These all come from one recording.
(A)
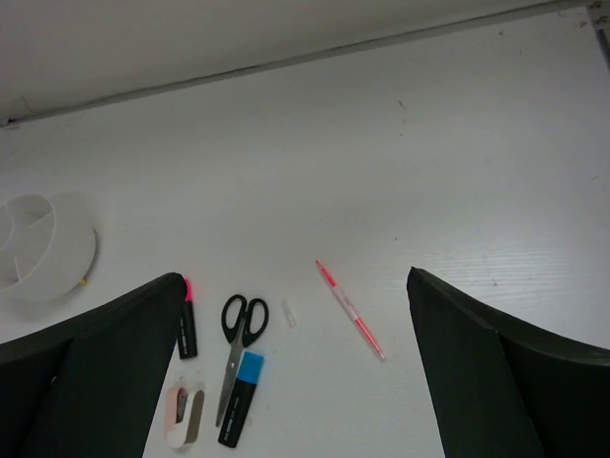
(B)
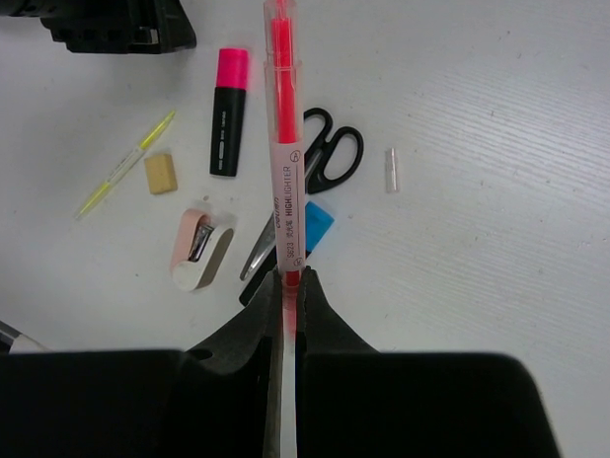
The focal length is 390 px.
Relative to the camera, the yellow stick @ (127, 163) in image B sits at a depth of 363 mm.
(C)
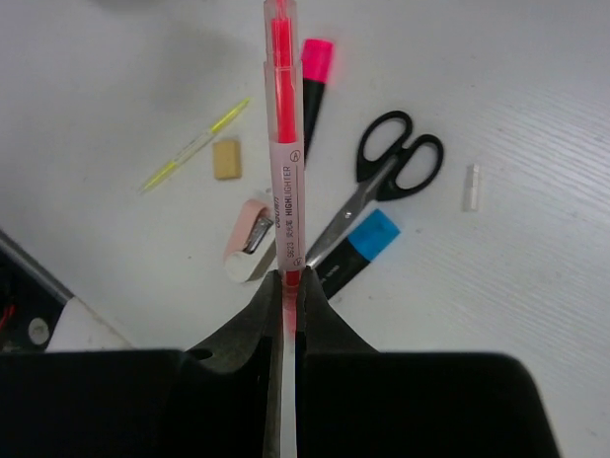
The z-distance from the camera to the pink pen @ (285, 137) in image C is 112 mm.
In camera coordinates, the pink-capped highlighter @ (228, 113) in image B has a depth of 322 mm.
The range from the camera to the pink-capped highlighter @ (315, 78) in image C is 306 mm.
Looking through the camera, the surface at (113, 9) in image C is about 403 mm away.
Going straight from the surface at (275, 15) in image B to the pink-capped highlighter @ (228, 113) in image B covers 234 mm.
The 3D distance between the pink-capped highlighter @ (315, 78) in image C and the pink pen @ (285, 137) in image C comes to 215 mm.
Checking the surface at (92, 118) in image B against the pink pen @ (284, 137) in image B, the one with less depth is the pink pen @ (284, 137) in image B.
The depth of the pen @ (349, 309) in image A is 465 mm.
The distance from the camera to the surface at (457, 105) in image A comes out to 535 mm.
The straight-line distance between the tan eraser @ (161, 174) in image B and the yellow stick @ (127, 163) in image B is 47 mm.
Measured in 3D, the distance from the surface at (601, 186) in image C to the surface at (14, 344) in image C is 588 mm.
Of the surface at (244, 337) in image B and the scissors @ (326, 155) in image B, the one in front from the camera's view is the surface at (244, 337) in image B.
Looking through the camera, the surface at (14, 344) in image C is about 448 mm away.
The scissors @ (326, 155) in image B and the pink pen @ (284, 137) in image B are 203 mm apart.
